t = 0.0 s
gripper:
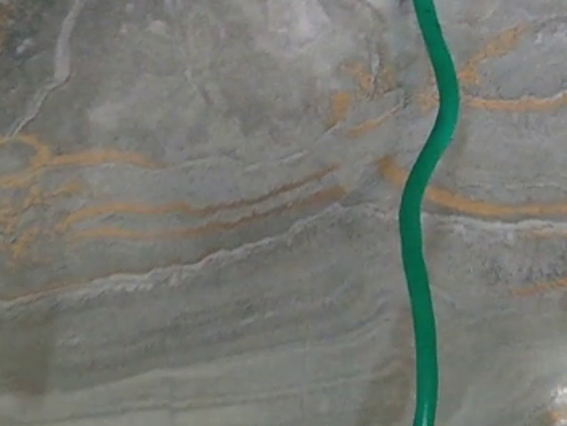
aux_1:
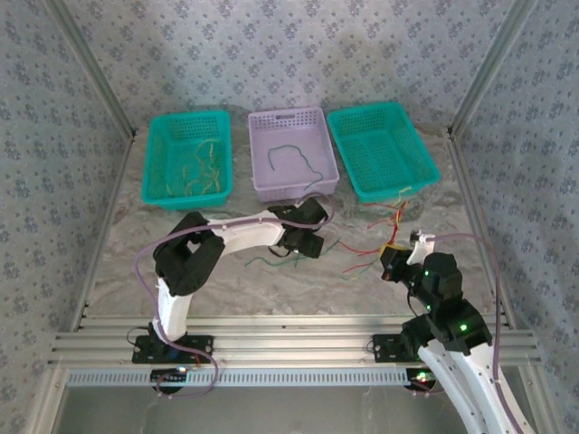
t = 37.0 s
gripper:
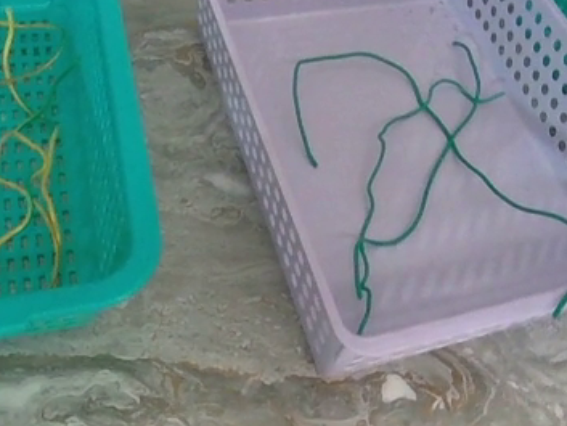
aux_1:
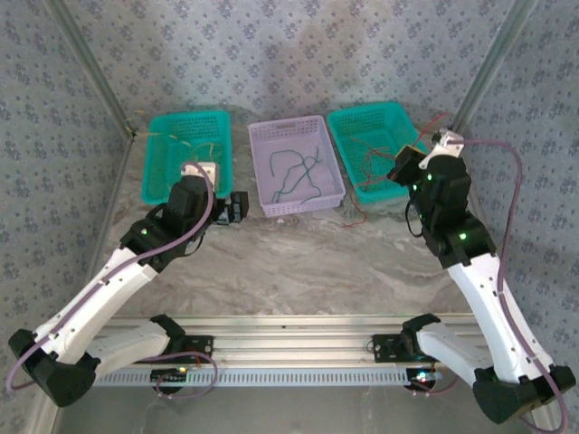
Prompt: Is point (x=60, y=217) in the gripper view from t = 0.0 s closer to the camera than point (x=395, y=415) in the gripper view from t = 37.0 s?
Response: Yes

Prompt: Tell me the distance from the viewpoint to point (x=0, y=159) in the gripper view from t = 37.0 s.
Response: 422 mm

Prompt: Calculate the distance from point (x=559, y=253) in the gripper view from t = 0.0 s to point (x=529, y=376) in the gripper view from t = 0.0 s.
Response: 21 mm

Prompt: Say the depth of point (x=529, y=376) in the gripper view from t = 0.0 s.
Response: 101 mm

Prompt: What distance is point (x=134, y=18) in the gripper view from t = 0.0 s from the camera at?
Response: 93 mm

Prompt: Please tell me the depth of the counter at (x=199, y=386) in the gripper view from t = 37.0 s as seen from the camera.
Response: 366 mm

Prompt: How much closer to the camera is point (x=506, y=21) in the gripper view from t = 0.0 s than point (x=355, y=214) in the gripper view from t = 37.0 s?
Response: 347 mm

